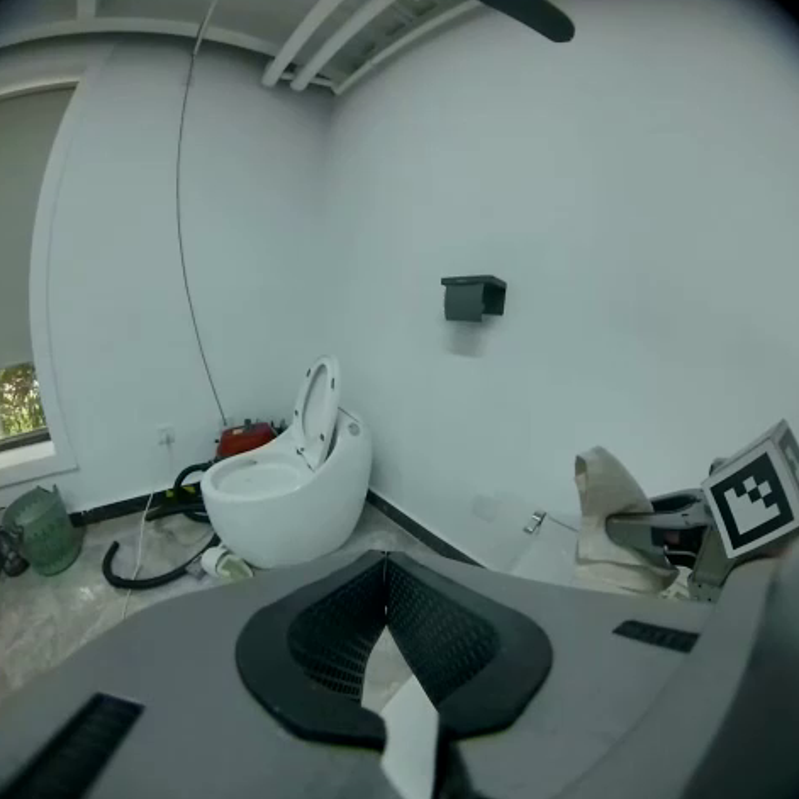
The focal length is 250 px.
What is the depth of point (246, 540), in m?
0.822
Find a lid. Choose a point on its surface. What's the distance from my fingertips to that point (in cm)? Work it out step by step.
Where the fingertips would meet: at (402, 538), depth ≈ 11.0 cm
Lid: at (307, 426), depth ≈ 107.5 cm
Ahead = object depth − fingertip depth = 107.5 − 11.0 = 96.5 cm
Right of the fingertips ≈ -33.9 cm
Down from the fingertips ≈ -3.0 cm
Distance = √(ahead² + right² + down²) = √(96.5² + (-33.9)² + (-3.0)²) = 102.3 cm
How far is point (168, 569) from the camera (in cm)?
83.2
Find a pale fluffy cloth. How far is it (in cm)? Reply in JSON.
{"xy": [609, 491], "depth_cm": 21.5}
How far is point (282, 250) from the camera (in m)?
1.289
